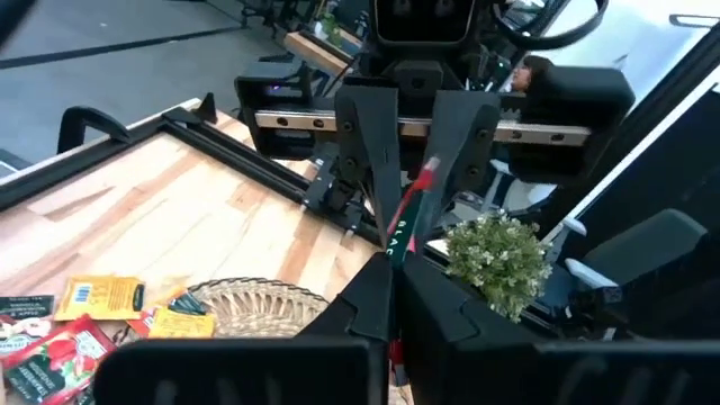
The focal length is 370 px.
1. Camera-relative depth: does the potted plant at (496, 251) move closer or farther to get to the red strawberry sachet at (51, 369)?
Closer
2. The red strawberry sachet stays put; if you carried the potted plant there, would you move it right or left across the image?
Left
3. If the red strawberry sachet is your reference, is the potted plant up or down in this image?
Up
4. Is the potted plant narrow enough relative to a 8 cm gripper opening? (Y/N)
N
